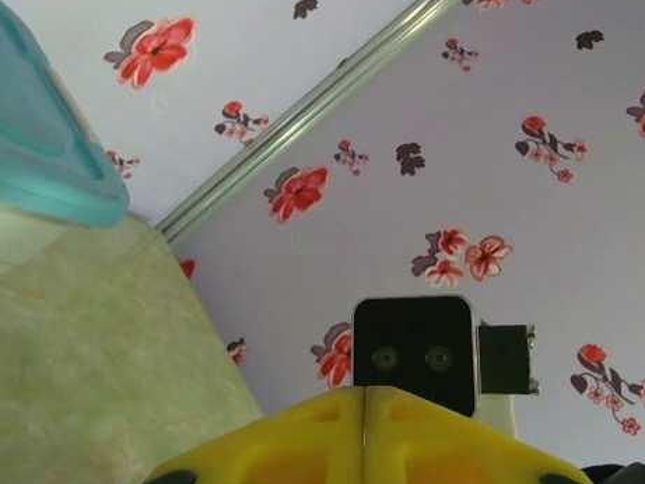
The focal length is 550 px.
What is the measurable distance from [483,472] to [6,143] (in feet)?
1.02

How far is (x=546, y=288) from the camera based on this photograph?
2.441ft

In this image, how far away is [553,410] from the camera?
0.71 metres

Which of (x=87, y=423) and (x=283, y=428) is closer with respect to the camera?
(x=283, y=428)

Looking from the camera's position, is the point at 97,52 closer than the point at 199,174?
Yes

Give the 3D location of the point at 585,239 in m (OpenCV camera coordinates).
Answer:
(0.365, -0.003, 0.740)

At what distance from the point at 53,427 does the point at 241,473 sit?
1.490ft

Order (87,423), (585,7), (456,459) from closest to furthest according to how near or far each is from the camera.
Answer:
(456,459)
(87,423)
(585,7)

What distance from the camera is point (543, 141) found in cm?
79.0

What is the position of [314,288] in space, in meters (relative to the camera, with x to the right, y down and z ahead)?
(-0.012, 0.072, 0.865)

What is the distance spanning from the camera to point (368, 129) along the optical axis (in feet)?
2.94

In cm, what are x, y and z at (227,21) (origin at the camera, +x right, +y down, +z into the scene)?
(-12.7, -29.4, 72.4)

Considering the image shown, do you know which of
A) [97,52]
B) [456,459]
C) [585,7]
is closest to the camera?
[456,459]

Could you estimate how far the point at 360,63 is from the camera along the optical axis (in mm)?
904

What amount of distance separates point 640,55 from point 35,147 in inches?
31.79

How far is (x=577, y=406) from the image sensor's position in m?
0.70

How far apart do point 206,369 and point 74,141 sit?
0.42 m

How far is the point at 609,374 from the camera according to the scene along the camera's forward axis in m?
0.69

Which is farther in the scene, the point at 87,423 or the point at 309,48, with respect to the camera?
the point at 309,48

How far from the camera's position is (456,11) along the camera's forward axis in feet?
2.91

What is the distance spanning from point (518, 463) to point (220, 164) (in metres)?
0.91

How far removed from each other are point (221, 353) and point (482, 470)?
0.76 m

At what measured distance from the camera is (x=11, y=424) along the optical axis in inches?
16.81
